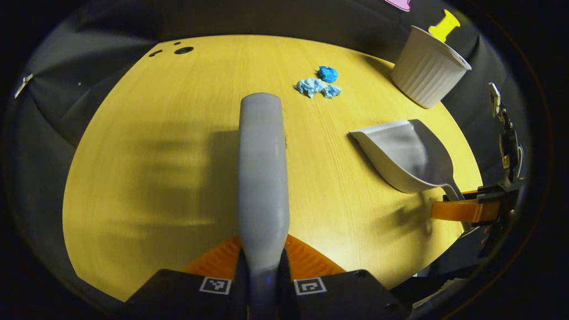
- the spot at pixel (137,203) z-depth: 147 mm.
- larger camera distance the spot at pixel (241,40) or the broom @ (262,174): The spot at pixel (241,40).
- the spot at pixel (363,50) depth estimate: 512 mm.
- nearer the camera, the spot at pixel (277,237) or the spot at pixel (159,245): The spot at pixel (277,237).
- depth reading for the spot at pixel (162,273): 56 mm.
- the spot at pixel (190,244) depth from viewpoint: 145 mm.
